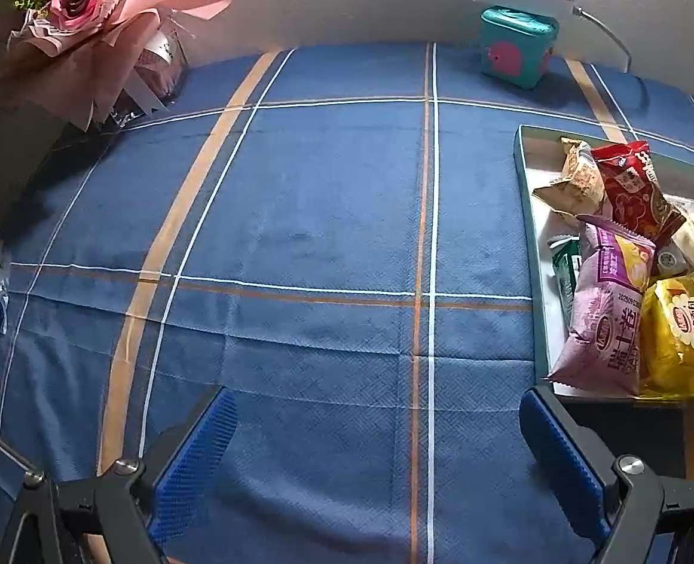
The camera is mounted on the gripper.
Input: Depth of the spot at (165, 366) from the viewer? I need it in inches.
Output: 9.6 inches, roughly.
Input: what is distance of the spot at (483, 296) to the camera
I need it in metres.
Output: It's about 0.237 metres away.
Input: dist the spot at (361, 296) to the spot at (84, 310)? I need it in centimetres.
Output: It's about 26.1 centimetres.
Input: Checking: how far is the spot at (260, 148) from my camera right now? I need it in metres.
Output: 0.344 metres from the camera.
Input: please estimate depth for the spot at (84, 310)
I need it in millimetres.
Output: That's 282 millimetres.
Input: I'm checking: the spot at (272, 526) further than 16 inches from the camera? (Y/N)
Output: N
